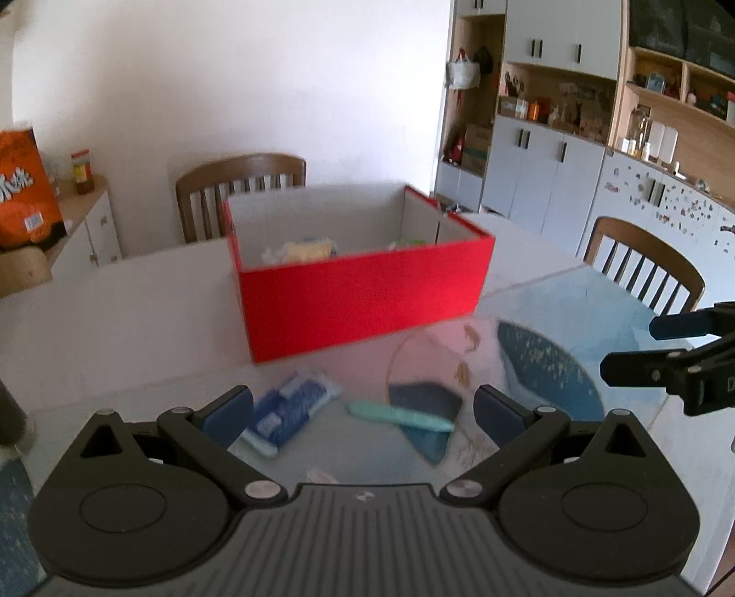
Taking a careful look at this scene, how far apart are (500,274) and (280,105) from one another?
3.069 feet

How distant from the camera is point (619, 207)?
1.63 meters

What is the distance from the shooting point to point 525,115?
2161mm

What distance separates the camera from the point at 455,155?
2859 mm

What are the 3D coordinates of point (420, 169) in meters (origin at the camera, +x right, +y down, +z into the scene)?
(0.247, -0.598, 1.405)

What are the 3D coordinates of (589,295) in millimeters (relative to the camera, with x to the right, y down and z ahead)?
(389, -19, 502)

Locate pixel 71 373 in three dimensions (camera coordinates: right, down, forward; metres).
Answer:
(-0.330, 0.076, 0.278)

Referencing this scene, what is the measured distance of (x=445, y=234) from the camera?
0.45 m

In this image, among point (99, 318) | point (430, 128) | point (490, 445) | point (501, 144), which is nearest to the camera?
point (490, 445)

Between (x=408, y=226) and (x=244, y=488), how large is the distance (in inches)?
20.23

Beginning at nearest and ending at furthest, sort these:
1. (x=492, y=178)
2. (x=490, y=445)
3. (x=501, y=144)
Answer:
(x=490, y=445) → (x=501, y=144) → (x=492, y=178)

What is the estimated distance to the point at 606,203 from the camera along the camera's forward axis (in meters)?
1.71

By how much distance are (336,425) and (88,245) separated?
803 mm

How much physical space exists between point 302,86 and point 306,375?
1078mm

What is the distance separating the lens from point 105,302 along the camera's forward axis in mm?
387

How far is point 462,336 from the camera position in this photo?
1.281 ft

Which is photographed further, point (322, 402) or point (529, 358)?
point (529, 358)

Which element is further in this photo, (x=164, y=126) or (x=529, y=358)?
(x=164, y=126)

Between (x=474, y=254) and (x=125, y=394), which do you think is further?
(x=474, y=254)

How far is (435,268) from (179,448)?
31.2 centimetres

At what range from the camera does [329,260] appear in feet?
0.96

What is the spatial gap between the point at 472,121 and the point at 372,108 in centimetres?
208.9

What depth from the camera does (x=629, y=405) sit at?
30.1 centimetres
